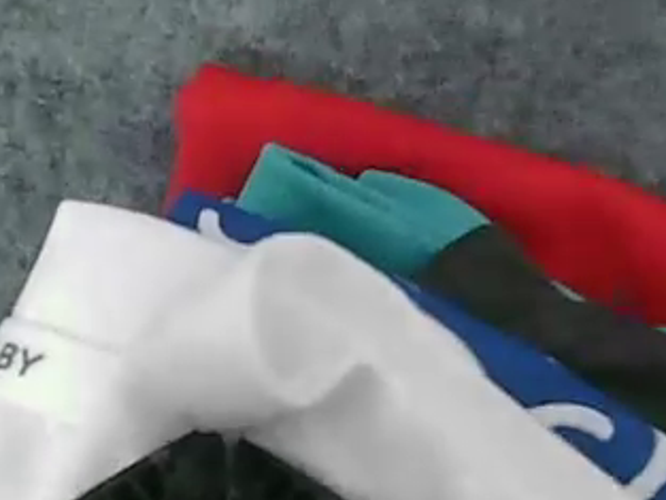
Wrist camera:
What's the range from the camera to the surface at column 439, row 43? Roughly is fine.
19 centimeters
What's the range from the camera to the surface at column 467, row 284? Roughly is fine.
14 centimeters
What's the range from the camera to the surface at column 43, row 201? Roughly is fine.
17 centimeters
What's the range from the camera to the surface at column 581, row 58? Roughly is fine.
19 centimeters
What's the range from the camera to the surface at column 24, row 190? Roughly is fine.
17 centimeters
What's the range from the camera to the surface at column 1, row 222? Roughly is fine.
17 centimeters
What's the straight distance from the surface at column 43, row 201 over to the surface at column 467, row 284? Roughly is fine.
8 centimeters
